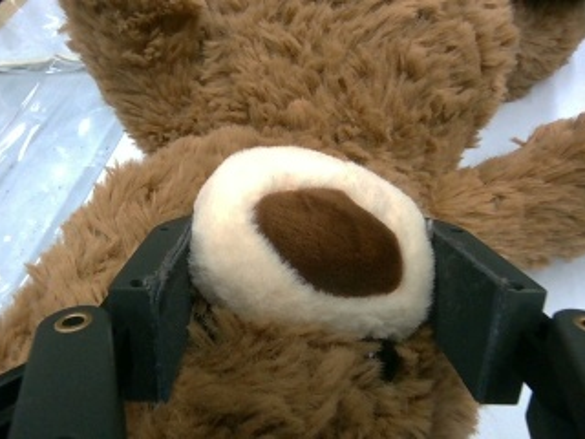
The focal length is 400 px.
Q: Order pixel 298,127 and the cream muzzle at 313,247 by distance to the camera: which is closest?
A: cream muzzle at 313,247
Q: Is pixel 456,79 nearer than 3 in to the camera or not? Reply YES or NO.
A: NO
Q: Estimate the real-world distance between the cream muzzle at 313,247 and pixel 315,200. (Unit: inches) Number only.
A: 0.5
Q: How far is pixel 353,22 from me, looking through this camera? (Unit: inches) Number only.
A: 5.7
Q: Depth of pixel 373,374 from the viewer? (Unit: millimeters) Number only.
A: 89
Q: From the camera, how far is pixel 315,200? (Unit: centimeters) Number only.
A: 9.4
